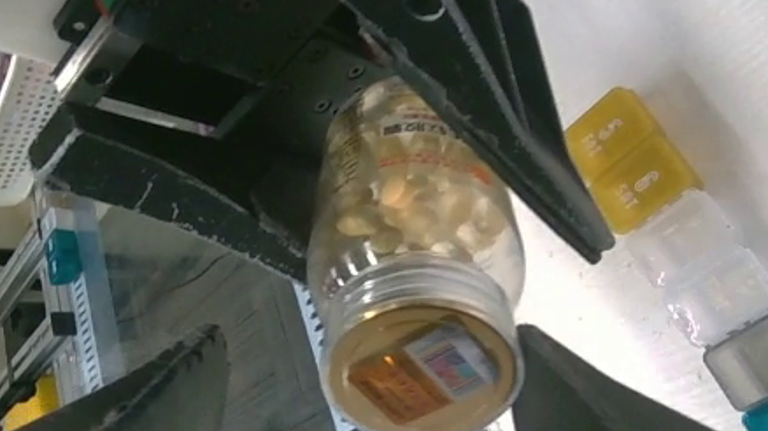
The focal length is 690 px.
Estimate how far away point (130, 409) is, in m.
0.095
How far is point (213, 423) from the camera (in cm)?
13.6
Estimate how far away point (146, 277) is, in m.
0.667
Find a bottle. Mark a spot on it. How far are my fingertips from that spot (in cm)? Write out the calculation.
Where the fingertips would meet: at (367, 336), depth ≈ 14.9 cm
Bottle: at (416, 251), depth ≈ 13.4 cm
Ahead = object depth − fingertip depth = 13.4 − 14.9 = -1.5 cm
Right of the fingertips ≈ 1.0 cm
Down from the fingertips ≈ -1.8 cm
Straight-line distance = √(ahead² + right² + down²) = √((-1.5)² + 1.0² + (-1.8)²) = 2.5 cm
